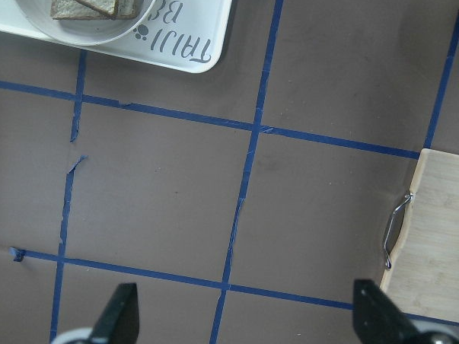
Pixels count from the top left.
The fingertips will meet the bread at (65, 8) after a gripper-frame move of 20 cm to the left, 22 cm up and 30 cm forward.
